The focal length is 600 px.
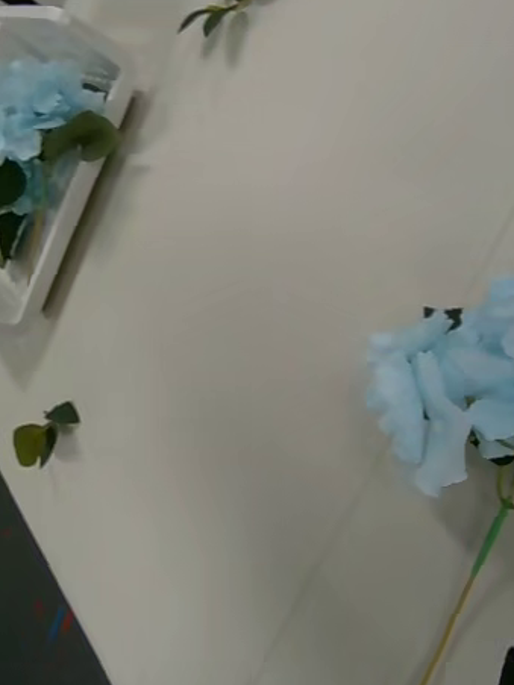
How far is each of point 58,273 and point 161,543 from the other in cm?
40.6

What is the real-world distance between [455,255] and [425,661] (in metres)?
0.238

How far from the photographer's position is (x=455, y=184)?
390 mm

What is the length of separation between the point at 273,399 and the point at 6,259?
0.530 metres

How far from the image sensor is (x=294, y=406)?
0.436m

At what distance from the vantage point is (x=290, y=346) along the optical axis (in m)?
0.454

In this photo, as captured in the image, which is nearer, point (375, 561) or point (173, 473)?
point (375, 561)

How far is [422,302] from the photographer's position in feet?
1.261

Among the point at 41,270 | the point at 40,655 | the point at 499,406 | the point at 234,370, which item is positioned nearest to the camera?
the point at 499,406

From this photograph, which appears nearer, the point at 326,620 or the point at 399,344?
the point at 399,344

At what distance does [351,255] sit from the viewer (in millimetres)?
434

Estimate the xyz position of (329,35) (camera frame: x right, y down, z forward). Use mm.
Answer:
(59, -253, 507)

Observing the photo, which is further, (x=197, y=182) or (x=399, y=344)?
(x=197, y=182)

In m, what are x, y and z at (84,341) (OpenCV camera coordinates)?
(-0.197, -0.001, 0.672)

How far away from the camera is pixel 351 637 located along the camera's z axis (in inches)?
14.18

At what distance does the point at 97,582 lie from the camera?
0.550 metres

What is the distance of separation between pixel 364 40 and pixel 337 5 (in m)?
0.057

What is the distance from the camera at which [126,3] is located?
0.802m

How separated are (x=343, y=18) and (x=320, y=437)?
1.119 ft

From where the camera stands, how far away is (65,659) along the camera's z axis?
1830 mm

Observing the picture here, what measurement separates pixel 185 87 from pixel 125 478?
415 mm

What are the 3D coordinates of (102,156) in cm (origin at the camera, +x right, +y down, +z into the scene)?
(-17.3, -20.8, 66.7)

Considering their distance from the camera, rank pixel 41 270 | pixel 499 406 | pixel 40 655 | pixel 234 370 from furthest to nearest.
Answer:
1. pixel 40 655
2. pixel 41 270
3. pixel 234 370
4. pixel 499 406
